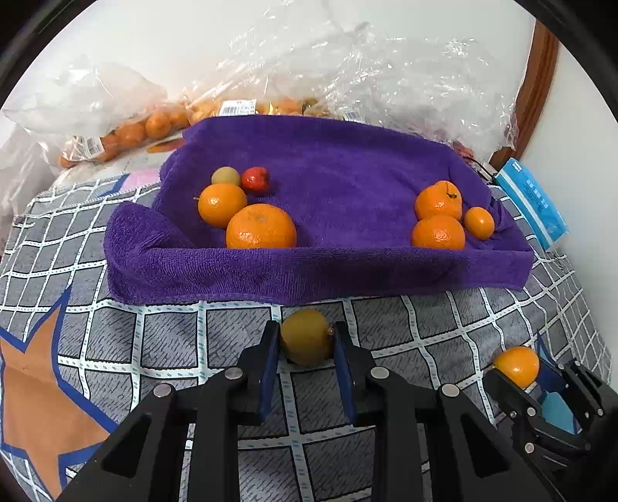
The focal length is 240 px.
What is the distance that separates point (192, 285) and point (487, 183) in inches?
17.01

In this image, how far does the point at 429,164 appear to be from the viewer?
0.878ft

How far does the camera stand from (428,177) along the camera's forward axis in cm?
25.6

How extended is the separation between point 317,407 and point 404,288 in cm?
9.0

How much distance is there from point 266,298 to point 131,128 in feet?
1.037

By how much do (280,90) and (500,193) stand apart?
0.367 metres

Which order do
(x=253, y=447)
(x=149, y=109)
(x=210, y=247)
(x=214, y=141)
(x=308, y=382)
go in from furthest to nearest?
1. (x=149, y=109)
2. (x=214, y=141)
3. (x=210, y=247)
4. (x=308, y=382)
5. (x=253, y=447)

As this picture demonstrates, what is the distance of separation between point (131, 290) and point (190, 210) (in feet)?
0.214

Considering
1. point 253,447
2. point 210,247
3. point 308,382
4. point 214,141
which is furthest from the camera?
point 214,141

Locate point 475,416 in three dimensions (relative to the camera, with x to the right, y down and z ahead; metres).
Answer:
(0.053, 0.046, 0.049)

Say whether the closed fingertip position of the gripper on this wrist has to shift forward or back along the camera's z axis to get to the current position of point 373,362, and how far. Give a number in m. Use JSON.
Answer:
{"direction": "back", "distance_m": 0.046}

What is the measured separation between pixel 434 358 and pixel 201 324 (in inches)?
5.47

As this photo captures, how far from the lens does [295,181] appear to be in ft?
0.663

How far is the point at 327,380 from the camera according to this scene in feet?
0.370

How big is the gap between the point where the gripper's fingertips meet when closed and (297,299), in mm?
18

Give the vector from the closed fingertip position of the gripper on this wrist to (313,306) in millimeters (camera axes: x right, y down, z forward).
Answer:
(5, -13, 6)

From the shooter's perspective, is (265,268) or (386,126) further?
(386,126)

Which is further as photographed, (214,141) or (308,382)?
(214,141)

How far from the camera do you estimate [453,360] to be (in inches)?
4.86

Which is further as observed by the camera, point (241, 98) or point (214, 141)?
point (241, 98)

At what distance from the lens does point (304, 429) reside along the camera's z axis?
0.096m

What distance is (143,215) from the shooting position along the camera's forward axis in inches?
4.17

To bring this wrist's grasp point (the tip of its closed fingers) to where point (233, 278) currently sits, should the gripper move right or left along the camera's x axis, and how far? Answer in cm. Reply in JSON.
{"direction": "left", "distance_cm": 3.5}

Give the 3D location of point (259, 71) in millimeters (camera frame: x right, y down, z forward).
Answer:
(-61, -267, 235)

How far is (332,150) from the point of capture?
25.0 cm

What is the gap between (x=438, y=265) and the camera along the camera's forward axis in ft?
0.431

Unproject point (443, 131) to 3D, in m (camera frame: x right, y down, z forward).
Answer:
(0.205, -0.202, 0.265)
